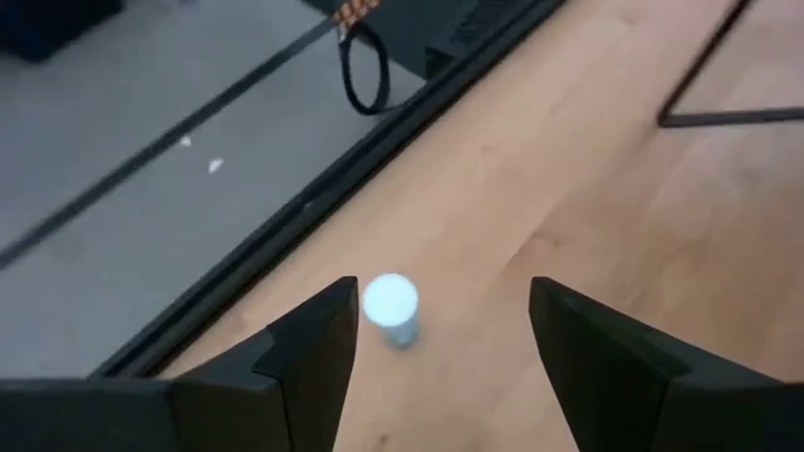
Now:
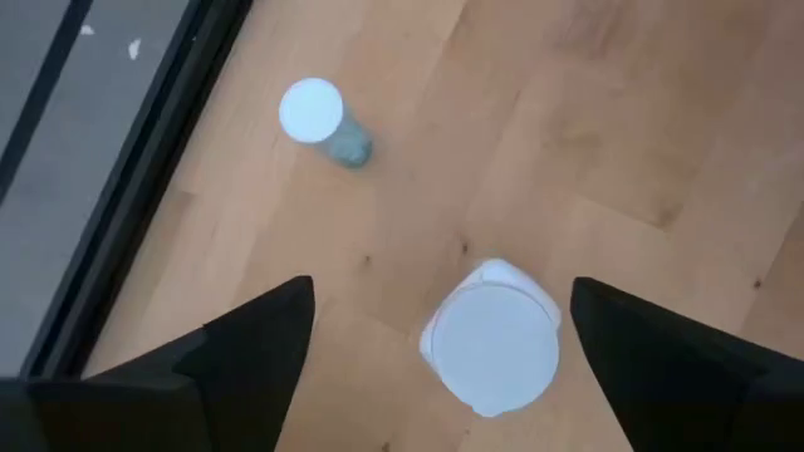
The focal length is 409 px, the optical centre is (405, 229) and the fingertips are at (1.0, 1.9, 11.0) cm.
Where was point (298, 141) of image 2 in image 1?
[370, 321]
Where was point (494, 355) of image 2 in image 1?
out of view
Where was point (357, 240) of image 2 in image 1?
[382, 413]
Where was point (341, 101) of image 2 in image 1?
[415, 302]
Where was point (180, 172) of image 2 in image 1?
[243, 303]
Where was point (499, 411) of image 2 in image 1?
out of view
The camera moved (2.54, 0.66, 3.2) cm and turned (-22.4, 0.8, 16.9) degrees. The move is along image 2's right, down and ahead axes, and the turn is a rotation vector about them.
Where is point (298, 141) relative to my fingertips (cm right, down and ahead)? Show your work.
Match in image 1: (370, 321)
Lens distortion: small
Without the rotation = (370, 321) rotated by (22.4, -0.8, -16.9) degrees = (369, 168)
Parallax in x = 369 − 298 = 71 px
Pixels from centre = 369 − 405 = -36 px
Depth = (focal length × move right − pixels from centre × move ahead) ÷ parallax = (409 × 2.54 − (-36) × 3.2) ÷ 71 = (1038.86 − (-115.2)) ÷ 71 = 1154.06 ÷ 71 = 16.3 cm
Right of the camera = (x − centre x) × depth ÷ focal length = (298 − 405) × 16.3 ÷ 409 = -4.3 cm
Down from the camera = (y − centre y) × depth ÷ focal length = (141 − 229) × 16.3 ÷ 409 = -3.5 cm
From the fingertips = (right, down, depth) − fingertips = (-4.3, -3.5, 16.3) − (1.0, 1.9, 11.0) = (-5.3, -5.4, 5.3) cm
Would the fingertips close on that exact spot? no
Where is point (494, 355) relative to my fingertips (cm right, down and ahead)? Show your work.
Match in image 1: out of view, so can't triangulate
Depth by eye ≈ 12.5 cm
Right of the camera = (x − centre x) × depth ÷ focal length = (494 − 405) × 12.5 ÷ 409 = 2.7 cm
Down from the camera = (y − centre y) × depth ÷ focal length = (355 − 229) × 12.5 ÷ 409 = 3.9 cm
From the fingertips = (right, down, depth) − fingertips = (2.7, 3.9, 12.5) − (1.0, 1.9, 11.0) = (1.7, 2.0, 1.5) cm
Would the fingertips close on that exact spot? no
